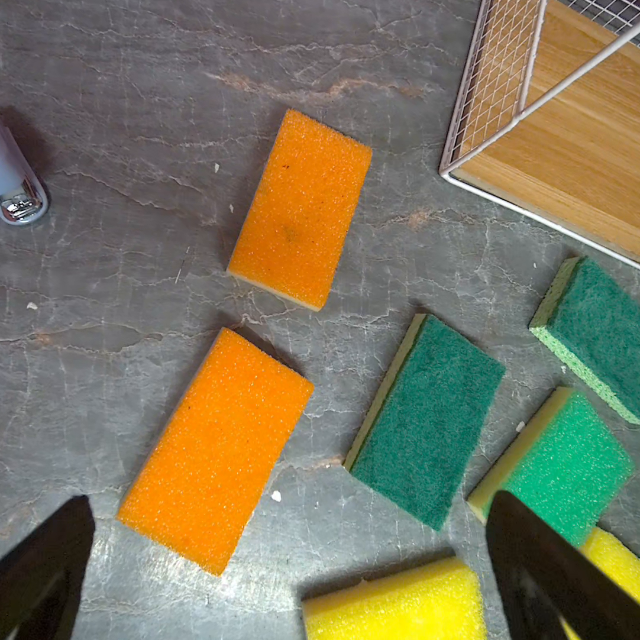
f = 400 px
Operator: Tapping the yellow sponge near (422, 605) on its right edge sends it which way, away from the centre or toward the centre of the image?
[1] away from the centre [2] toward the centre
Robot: [2]
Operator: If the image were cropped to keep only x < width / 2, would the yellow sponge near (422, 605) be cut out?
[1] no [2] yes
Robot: [2]
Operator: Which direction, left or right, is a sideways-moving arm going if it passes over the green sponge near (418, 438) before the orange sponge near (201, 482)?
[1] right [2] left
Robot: [2]
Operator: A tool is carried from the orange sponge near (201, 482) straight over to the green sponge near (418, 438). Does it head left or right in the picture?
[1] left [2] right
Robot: [2]
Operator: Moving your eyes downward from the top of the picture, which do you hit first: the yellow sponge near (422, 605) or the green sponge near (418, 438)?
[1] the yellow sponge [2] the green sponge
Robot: [2]
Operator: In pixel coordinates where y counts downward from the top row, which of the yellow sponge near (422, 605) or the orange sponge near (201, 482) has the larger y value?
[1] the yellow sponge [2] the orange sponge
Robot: [1]
